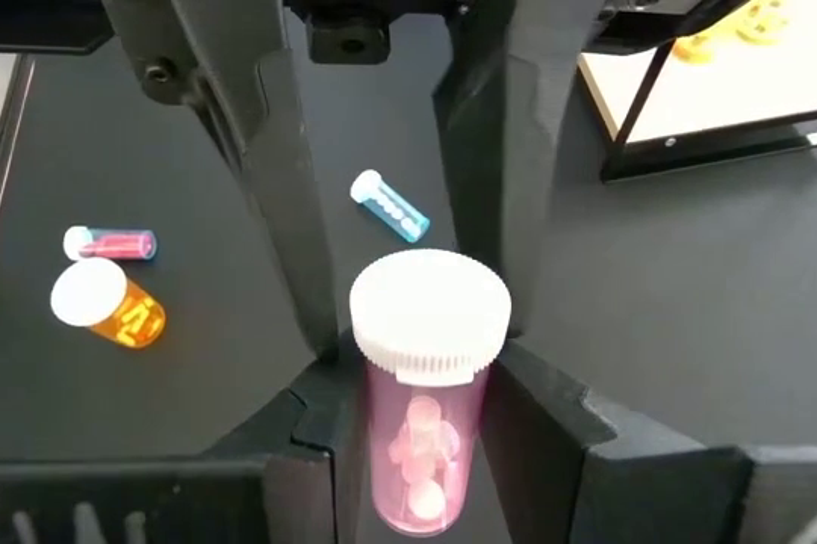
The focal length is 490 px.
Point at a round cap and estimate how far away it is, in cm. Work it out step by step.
Pixel: (93, 284)
Edge pixels: (60, 319), (114, 265)
Size in pixels = sqrt((114 - 60)^2 + (319 - 265)^2) = 76 px
Physical size ≈ 4.7 cm
Depth = focal length * physical size / size in pixels = 490 * 4.7 / 76 = 30.3 cm
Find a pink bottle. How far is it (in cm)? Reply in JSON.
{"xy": [428, 299], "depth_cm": 8.5}
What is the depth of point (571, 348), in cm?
33.2
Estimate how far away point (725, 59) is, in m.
0.37
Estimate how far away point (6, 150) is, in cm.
46.9
